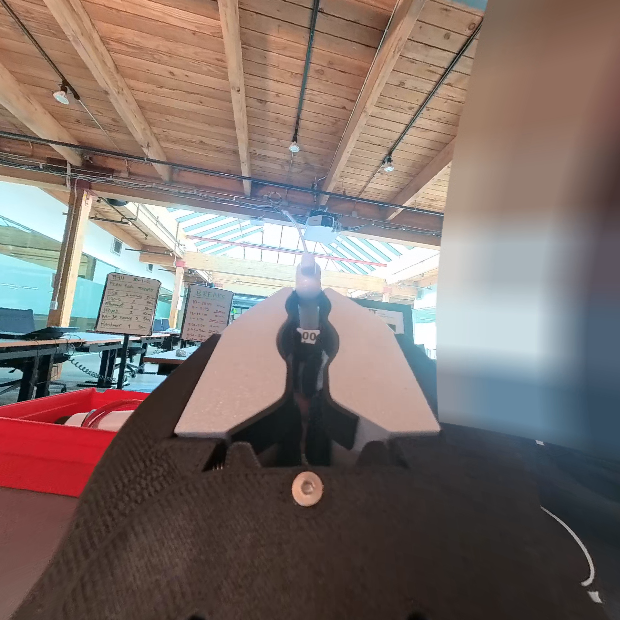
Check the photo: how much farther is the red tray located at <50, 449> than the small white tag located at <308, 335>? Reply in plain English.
With the small white tag located at <308, 335> set to zero depth, the red tray located at <50, 449> sits at 0.24 meters.
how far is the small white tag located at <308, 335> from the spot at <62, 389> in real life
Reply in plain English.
Straight-line distance, the spot at <62, 389> to the small white tag located at <308, 335>: 4.58 meters.
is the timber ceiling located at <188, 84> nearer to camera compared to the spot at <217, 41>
No.
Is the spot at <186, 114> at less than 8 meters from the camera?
Yes.
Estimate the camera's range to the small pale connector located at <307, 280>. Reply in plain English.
Measured from the camera, the small pale connector located at <307, 280> is 0.12 meters away.
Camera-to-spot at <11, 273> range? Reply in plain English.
The distance between the lens and the spot at <11, 273> is 4.34 meters.
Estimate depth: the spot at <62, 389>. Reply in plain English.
The camera sees the spot at <62, 389> at a depth of 3.31 meters.
